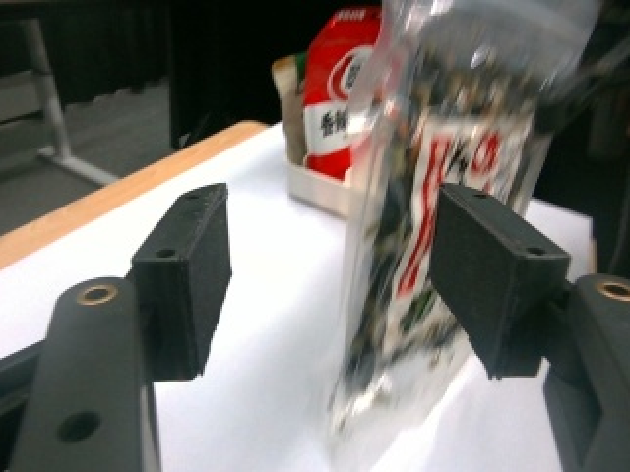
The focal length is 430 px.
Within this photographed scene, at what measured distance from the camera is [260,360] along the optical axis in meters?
0.346

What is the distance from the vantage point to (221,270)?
10.2cm

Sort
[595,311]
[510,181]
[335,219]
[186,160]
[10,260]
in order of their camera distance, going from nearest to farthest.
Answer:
[595,311]
[510,181]
[10,260]
[335,219]
[186,160]

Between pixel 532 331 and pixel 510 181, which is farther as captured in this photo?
pixel 510 181

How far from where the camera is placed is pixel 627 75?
246 millimetres

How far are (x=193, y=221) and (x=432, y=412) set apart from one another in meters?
0.290

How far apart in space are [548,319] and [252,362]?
0.294m

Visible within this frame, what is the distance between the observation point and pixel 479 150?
213 millimetres

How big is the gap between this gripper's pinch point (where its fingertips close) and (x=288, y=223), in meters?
0.405

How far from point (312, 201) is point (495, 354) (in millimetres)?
460

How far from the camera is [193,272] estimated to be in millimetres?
79

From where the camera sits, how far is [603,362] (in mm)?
62

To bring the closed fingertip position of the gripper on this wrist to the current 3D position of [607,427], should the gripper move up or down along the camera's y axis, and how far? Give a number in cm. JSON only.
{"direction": "down", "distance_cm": 3.1}

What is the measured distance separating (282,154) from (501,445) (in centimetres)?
48.6

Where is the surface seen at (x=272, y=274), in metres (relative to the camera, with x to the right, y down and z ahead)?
(-0.043, 0.039, 0.434)

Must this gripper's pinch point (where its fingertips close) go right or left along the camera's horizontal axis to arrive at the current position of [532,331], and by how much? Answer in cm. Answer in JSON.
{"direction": "right", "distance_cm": 3.9}

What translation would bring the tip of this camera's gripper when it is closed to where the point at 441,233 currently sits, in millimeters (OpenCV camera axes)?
(29, 4, -1)

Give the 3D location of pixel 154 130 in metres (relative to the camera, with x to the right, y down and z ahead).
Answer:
(-0.839, -0.549, 2.206)

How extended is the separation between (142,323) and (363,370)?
6.44 inches

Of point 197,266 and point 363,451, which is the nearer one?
point 197,266

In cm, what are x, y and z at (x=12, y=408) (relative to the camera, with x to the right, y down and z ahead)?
(-4.6, 2.6, 6.3)

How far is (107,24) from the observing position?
7.362 ft

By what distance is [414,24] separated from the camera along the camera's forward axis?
16.8 cm

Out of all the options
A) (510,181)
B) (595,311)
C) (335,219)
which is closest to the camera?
(595,311)

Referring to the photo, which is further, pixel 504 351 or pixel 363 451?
pixel 363 451

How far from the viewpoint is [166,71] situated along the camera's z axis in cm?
274.2

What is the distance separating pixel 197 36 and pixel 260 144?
1.035 m
